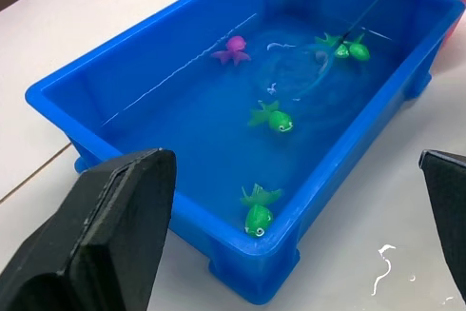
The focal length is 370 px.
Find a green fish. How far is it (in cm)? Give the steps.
Pixel: (281, 123)
Endpoints: (251, 111), (291, 119)
Span in the image = sqrt((291 - 251)**2 + (119 - 111)**2) = 41 px
Actual span ~ 3.3 cm
Depth = focal length * actual span / span in the image = 370 * 3.3 / 41 = 29.8 cm
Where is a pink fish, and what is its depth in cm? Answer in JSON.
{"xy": [236, 45], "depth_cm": 32.6}
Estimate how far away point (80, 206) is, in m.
0.06
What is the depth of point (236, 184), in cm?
25.5
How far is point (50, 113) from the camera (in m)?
0.21
